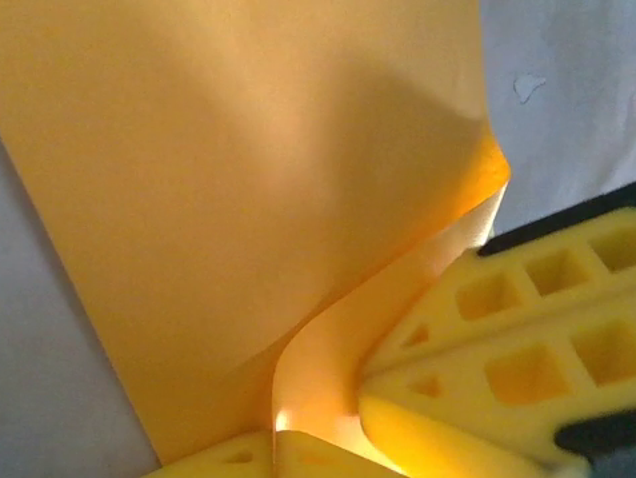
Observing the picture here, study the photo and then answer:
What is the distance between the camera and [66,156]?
0.061 metres

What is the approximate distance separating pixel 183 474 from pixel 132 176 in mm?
42

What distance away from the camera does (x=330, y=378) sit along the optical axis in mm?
99

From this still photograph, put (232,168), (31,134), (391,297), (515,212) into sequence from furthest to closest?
(515,212), (391,297), (232,168), (31,134)

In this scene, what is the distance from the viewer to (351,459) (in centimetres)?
7.8

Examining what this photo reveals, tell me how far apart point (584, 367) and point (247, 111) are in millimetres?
62

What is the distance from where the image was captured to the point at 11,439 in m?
0.061

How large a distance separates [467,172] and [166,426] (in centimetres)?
8.6

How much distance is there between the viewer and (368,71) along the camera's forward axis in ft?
0.315

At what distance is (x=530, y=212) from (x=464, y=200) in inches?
1.39

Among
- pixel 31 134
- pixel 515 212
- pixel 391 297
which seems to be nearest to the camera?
pixel 31 134

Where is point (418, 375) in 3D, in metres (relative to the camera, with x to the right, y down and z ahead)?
(0.017, 0.024, 0.091)

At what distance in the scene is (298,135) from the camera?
0.284ft

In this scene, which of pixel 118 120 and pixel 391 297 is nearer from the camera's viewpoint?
pixel 118 120

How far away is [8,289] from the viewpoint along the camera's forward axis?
58 millimetres

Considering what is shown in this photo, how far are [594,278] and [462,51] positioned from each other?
5.4cm

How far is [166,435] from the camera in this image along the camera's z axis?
0.077 meters

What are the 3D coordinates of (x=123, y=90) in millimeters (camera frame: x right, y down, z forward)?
(-25, -19, 65)

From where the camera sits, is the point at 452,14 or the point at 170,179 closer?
the point at 170,179

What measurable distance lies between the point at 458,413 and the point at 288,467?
28mm

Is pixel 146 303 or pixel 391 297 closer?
pixel 146 303

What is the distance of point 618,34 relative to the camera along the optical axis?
17.2 cm

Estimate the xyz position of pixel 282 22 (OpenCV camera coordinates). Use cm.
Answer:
(-0.6, -3.3, 8.1)
